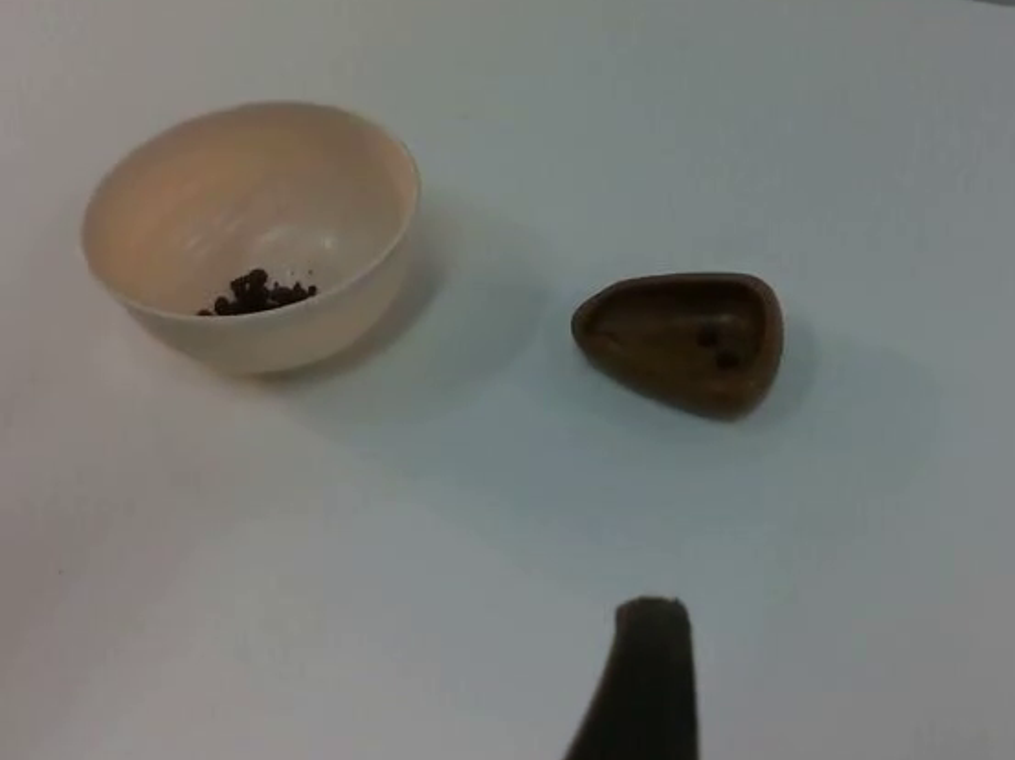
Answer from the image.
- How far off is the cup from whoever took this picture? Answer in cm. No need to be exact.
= 52
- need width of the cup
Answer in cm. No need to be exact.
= 9
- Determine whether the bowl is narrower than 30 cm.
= Yes
